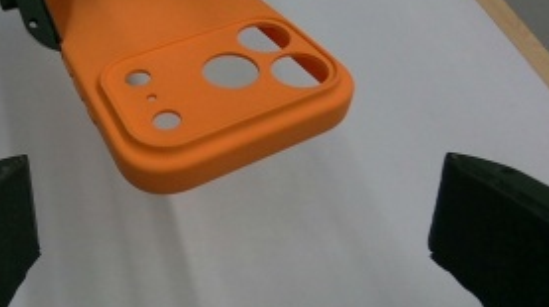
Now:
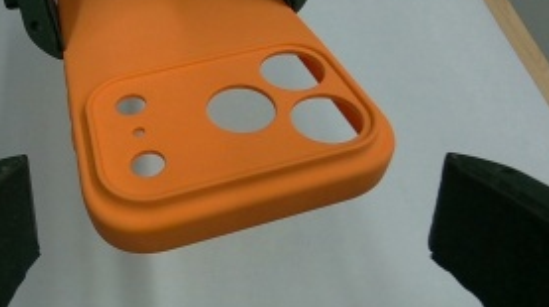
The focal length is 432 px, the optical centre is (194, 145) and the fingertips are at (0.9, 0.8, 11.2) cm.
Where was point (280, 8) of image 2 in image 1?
out of view
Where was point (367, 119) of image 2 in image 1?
[331, 68]
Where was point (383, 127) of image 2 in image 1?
[344, 73]
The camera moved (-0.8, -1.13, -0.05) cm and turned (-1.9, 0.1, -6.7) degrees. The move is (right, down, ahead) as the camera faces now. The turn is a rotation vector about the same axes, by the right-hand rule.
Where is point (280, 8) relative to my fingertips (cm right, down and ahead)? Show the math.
Match in image 1: out of view, so can't triangulate
Depth by eye: about 14.3 cm
Right of the camera = (x - centre x) * depth / focal length = (280 - 194) * 14.3 / 432 = 2.8 cm
Down from the camera = (y - centre y) * depth / focal length = (8 - 145) * 14.3 / 432 = -4.5 cm
Offset = (right, down, depth) - fingertips = (2.8, -4.5, 14.3) - (0.9, 0.8, 11.2) = (1.9, -5.3, 3.1) cm
If I closed now, would that point be between the fingertips? no
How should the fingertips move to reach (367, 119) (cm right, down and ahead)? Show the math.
Match in image 1: (331, 68)
Lens distortion: small
Without the rotation = (331, 68) rotated by (1.9, -0.1, 6.7) degrees = (340, 70)
Shift in y = 70 - 119 = -49 px
Pixels from centre = 70 - 145 = -75 px
Depth = (focal length * move down - pixels from centre * move ahead) / shift = (432 * (-1.13) - (-75) * (-0.05)) / (-49) = (-488.16 - 3.75) / (-49) = -491.91 / (-49) = 10.0 cm
Right of the camera = (x - centre x) * depth / focal length = (367 - 194) * 10.0 / 432 = 4.0 cm
Down from the camera = (y - centre y) * depth / focal length = (119 - 145) * 10.0 / 432 = -0.6 cm
Offset = (right, down, depth) - fingertips = (4.0, -0.6, 10.0) - (0.9, 0.8, 11.2) = (3.1, -1.4, -1.2) cm
If I closed now, would that point be between the fingertips? maybe
